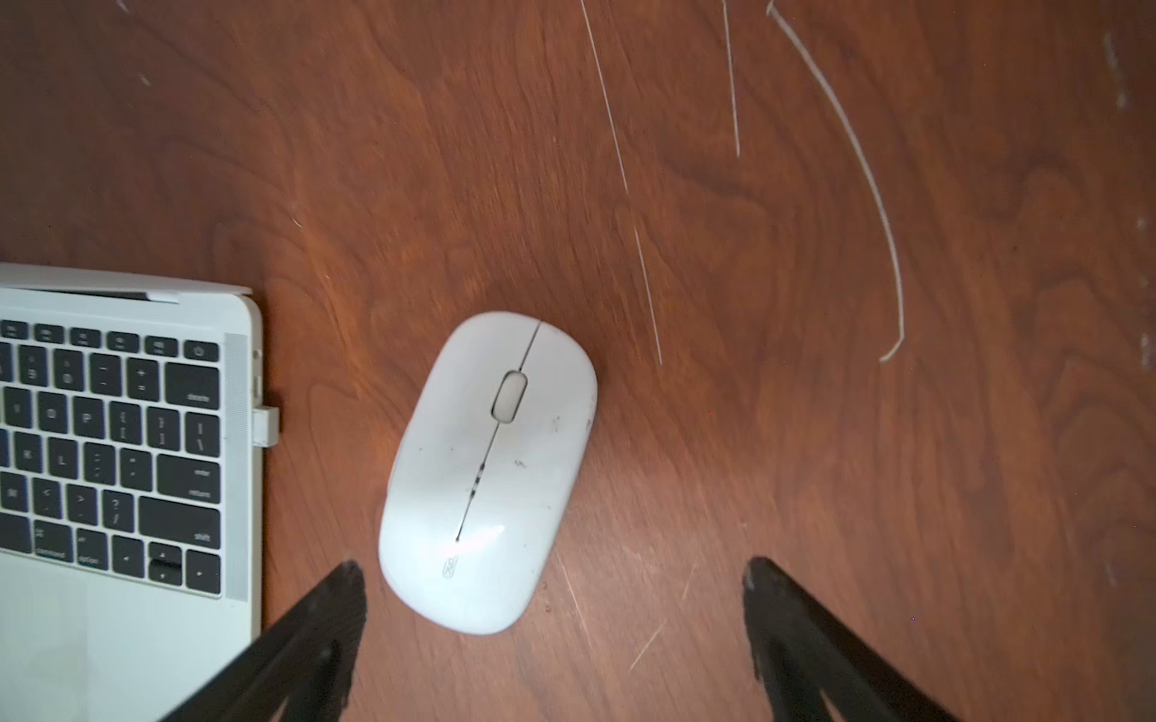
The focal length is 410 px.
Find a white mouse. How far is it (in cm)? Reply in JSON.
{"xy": [487, 468], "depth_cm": 12.6}
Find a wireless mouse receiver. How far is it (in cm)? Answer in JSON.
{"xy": [265, 428], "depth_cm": 16.8}
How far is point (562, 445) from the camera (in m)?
0.130
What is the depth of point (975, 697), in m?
0.141
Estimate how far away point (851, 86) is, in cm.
13.6
